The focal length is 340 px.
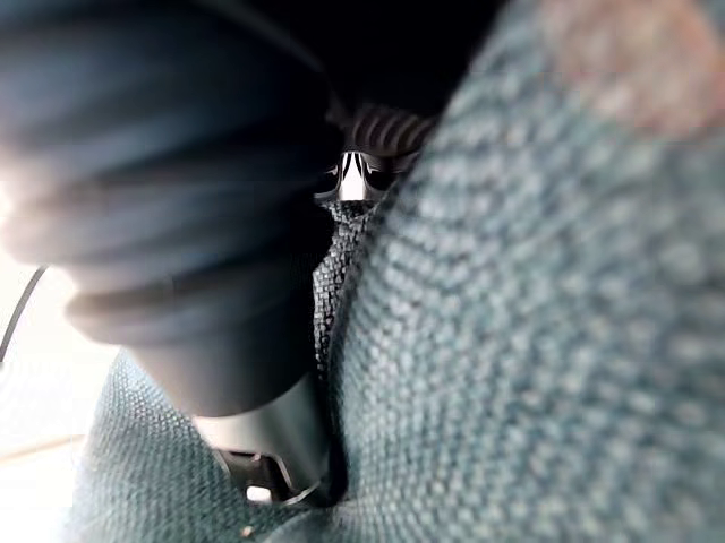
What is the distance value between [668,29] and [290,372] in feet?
0.230

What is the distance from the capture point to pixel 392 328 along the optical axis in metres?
0.060

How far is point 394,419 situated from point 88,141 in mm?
60

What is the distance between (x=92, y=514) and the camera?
0.078 m

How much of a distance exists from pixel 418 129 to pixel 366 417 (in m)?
0.060

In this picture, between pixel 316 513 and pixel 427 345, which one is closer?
pixel 427 345

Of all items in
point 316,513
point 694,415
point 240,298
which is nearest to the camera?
point 694,415

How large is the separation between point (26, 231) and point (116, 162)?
0.018m

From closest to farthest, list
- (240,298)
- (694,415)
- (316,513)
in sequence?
(694,415)
(240,298)
(316,513)

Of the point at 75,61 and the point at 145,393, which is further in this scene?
the point at 145,393

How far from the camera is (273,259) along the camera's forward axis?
5.6 centimetres

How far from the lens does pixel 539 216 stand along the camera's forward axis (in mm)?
41

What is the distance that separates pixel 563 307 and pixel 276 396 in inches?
2.05

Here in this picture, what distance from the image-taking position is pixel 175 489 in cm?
8.1

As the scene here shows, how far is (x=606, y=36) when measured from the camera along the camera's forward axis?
3.4 cm

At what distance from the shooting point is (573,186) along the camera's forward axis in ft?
0.126

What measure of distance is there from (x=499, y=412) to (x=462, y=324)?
0.013 meters

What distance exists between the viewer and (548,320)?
42 millimetres

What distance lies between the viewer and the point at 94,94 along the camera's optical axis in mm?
37

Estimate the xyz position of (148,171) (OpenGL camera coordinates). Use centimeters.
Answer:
(-2.6, 1.4, -4.3)

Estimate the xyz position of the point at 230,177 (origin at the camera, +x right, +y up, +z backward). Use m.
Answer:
(-0.017, 0.014, -0.046)

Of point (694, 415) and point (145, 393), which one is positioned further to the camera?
point (145, 393)

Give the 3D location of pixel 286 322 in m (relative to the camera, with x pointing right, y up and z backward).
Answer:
(-0.013, -0.007, -0.064)
